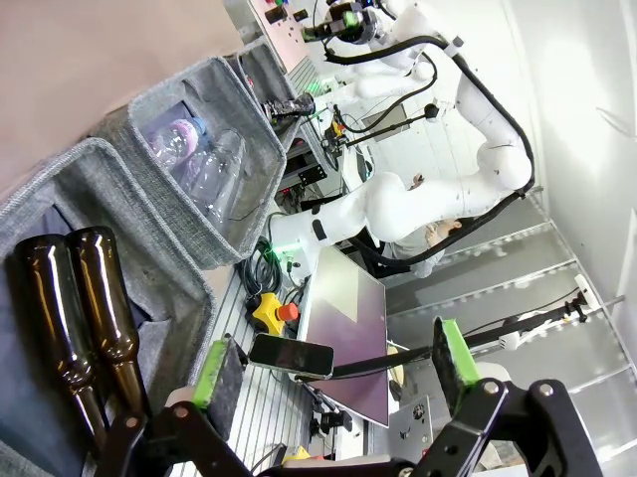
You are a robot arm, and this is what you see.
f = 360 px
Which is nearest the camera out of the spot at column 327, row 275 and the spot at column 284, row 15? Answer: spot at column 327, row 275
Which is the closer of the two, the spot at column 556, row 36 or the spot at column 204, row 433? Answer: spot at column 204, row 433
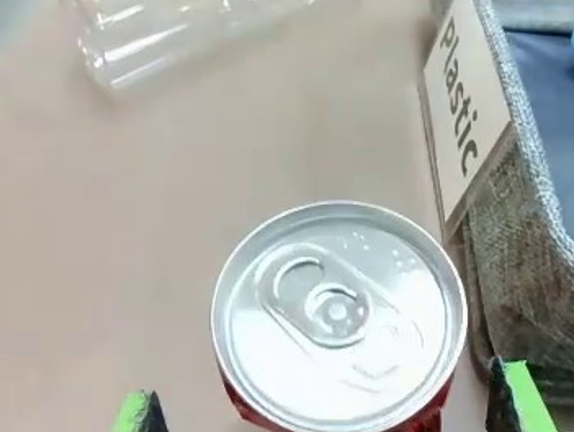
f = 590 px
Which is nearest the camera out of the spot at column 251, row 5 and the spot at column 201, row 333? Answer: spot at column 201, row 333
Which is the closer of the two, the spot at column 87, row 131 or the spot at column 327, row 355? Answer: spot at column 327, row 355
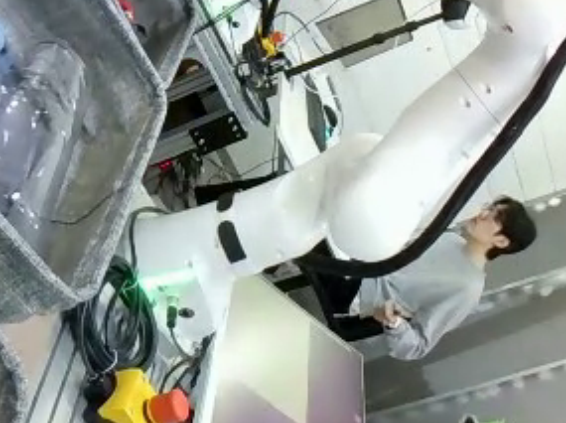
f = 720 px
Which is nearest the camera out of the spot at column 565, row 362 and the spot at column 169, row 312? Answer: spot at column 169, row 312
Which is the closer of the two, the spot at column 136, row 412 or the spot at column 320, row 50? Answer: spot at column 136, row 412
